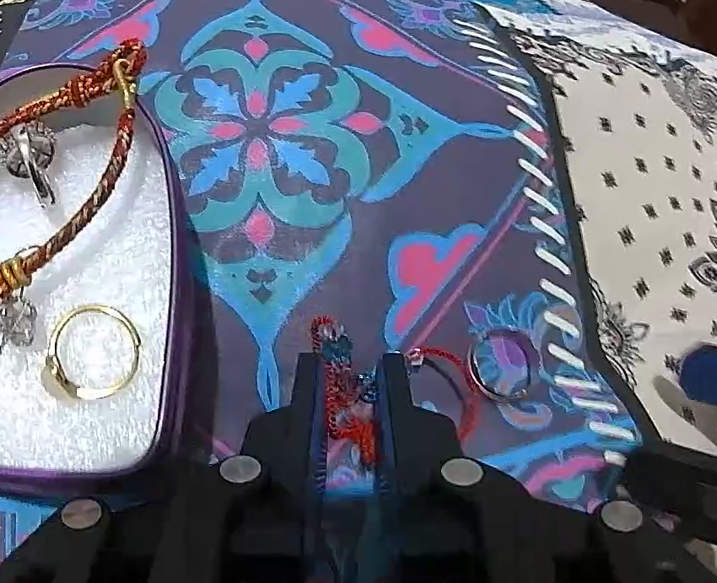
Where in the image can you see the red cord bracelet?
[348,407]

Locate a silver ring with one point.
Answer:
(500,365)

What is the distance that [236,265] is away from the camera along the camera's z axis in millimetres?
130

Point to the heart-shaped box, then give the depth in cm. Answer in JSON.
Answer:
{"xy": [171, 239], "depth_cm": 9.7}

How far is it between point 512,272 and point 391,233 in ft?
0.13

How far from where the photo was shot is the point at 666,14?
1613mm

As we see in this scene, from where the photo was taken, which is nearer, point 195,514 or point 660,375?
point 195,514

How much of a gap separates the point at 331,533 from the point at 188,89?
5.05 inches

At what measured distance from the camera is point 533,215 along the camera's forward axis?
0.16 meters

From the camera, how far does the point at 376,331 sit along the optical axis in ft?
0.44

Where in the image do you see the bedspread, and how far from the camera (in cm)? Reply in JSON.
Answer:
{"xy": [319, 137], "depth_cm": 14.4}

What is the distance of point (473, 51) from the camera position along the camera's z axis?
181 millimetres

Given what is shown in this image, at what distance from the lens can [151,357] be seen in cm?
9.0

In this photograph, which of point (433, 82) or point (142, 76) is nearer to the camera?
point (142, 76)

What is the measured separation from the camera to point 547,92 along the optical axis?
0.576 ft

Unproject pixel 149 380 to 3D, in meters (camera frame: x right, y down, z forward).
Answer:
(-0.038, 0.017, 0.088)

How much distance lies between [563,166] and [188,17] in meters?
0.14

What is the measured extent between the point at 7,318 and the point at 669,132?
9.79 inches

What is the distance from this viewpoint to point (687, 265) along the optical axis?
175 millimetres

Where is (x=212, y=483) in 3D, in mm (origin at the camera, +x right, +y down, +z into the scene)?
(-23, 31, 76)
